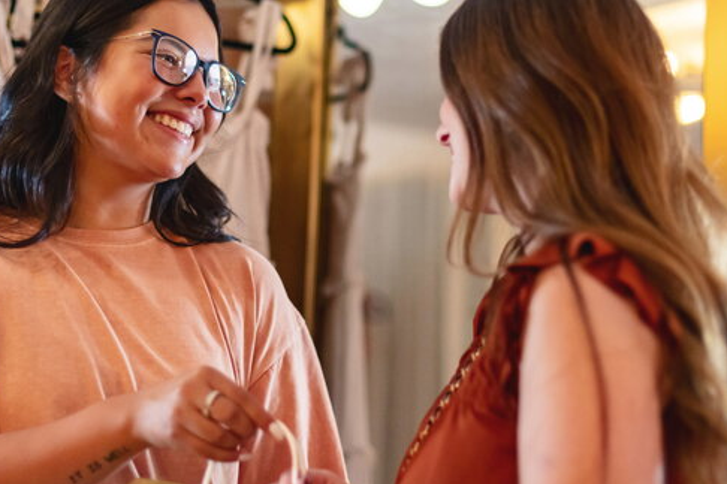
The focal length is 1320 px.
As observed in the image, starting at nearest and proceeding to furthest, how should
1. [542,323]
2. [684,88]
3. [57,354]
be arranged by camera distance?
[542,323] → [57,354] → [684,88]

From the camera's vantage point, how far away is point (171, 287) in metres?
1.60

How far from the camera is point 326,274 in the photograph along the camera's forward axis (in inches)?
94.2

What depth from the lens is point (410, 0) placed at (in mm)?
2334

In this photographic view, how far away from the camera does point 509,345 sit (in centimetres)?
111

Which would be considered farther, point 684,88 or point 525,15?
point 684,88

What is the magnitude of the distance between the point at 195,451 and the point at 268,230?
1.14m

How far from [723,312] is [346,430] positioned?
1.32 m

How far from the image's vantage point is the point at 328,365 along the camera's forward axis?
93.7 inches

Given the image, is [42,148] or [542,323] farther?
[42,148]

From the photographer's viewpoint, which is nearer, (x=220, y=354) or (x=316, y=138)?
(x=220, y=354)

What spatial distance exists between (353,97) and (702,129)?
2.02 feet

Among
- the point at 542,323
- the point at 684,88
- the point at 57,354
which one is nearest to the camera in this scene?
the point at 542,323

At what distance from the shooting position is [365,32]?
7.74ft

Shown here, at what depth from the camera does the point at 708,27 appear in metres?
2.17

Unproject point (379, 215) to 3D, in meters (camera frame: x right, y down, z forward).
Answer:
(0.03, -0.05, 2.37)

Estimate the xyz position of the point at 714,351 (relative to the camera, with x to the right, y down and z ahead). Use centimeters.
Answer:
(28, 9, 103)

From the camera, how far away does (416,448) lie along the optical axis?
124 centimetres

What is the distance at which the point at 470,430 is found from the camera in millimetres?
1133

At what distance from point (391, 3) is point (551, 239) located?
1326mm

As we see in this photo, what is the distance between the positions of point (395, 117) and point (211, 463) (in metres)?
1.18

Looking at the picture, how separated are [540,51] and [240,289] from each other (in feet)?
2.18

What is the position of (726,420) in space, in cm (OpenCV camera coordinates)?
(29, 14, 104)
